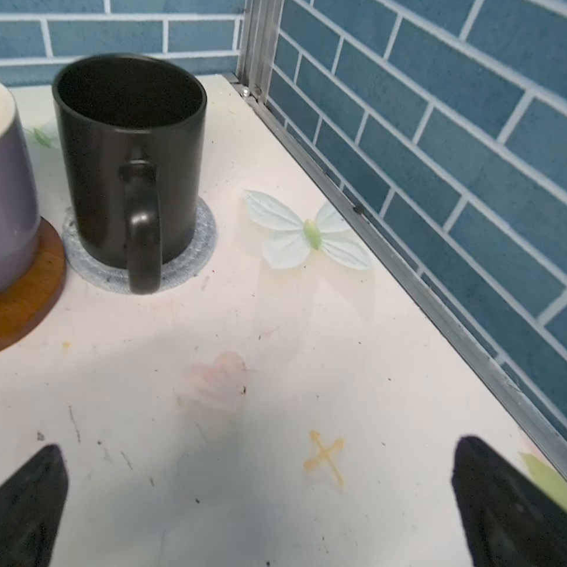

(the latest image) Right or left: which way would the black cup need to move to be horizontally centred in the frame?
right
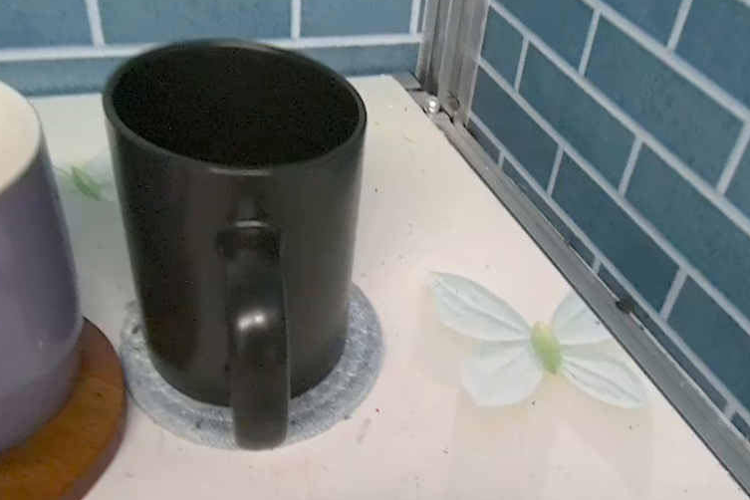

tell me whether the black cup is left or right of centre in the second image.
left
